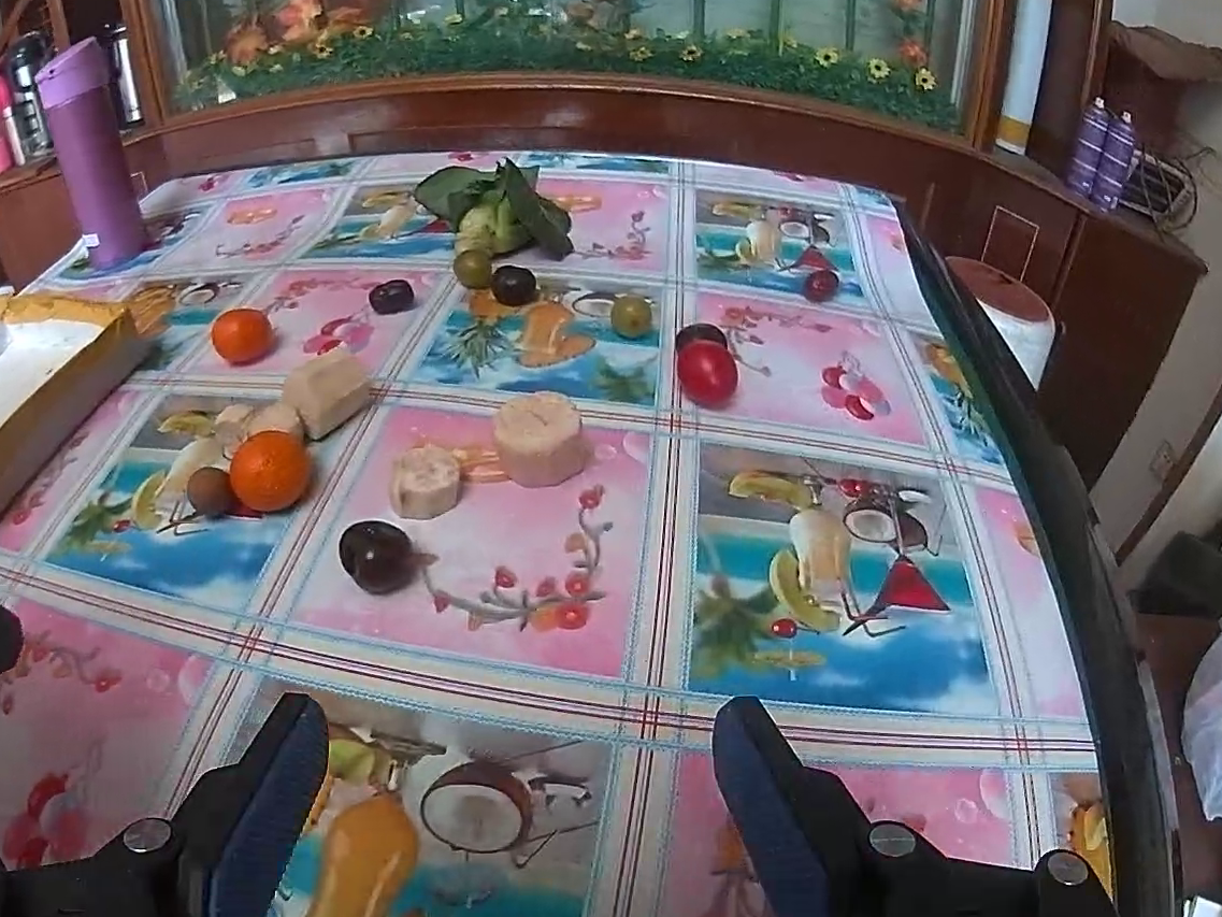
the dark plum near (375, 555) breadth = 3 cm
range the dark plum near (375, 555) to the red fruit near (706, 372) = 17 cm
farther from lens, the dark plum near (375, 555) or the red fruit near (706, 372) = the red fruit
